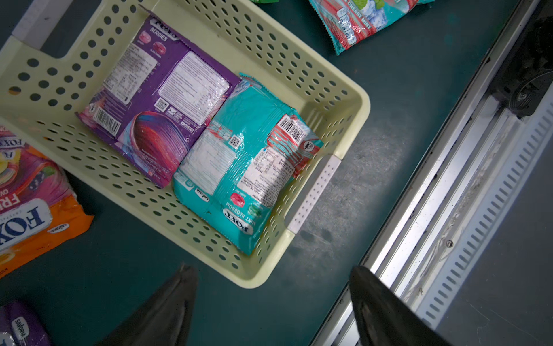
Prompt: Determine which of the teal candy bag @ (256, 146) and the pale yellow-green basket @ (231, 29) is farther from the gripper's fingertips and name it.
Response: pale yellow-green basket

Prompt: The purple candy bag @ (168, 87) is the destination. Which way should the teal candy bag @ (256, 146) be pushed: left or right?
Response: left

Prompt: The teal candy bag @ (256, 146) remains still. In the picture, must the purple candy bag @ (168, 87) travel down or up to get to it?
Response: down

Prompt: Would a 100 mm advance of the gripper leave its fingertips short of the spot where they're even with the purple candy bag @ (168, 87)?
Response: yes

